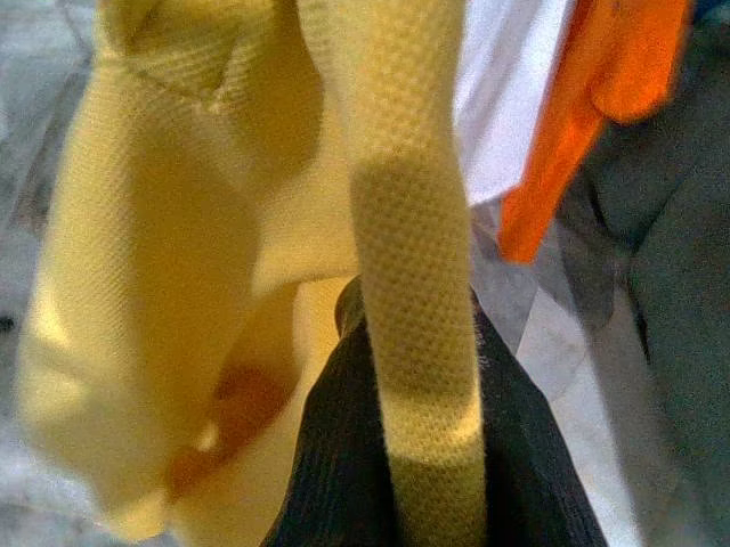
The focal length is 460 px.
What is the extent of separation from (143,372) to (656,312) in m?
1.01

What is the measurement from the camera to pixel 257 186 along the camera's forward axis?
0.09 meters

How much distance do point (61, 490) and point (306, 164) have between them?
2.704ft

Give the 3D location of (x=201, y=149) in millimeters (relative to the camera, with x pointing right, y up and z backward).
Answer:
(-26, 19, -73)

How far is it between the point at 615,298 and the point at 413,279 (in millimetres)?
1106

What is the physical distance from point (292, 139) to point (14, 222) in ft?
3.72

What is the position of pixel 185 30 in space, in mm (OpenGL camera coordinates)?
(-25, 33, -64)

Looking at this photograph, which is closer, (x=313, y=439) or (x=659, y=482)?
(x=313, y=439)

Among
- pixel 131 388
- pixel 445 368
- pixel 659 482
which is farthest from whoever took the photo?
pixel 659 482

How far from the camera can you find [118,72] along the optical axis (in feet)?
0.22

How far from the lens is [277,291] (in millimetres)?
110

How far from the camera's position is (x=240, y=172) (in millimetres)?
80

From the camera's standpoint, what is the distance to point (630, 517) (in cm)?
77.4

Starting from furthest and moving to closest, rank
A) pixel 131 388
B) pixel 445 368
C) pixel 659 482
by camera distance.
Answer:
pixel 659 482 > pixel 131 388 > pixel 445 368

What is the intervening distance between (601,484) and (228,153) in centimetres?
93.2

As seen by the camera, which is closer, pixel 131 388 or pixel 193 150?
pixel 193 150

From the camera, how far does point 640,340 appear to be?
3.148ft

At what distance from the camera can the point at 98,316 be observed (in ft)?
0.31

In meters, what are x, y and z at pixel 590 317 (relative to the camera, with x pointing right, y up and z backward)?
(0.481, -0.103, -0.976)

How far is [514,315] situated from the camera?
95.6 cm

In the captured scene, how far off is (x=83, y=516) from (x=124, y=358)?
0.76 m

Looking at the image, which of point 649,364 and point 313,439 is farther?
point 649,364

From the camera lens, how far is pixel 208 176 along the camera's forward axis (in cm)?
7.7
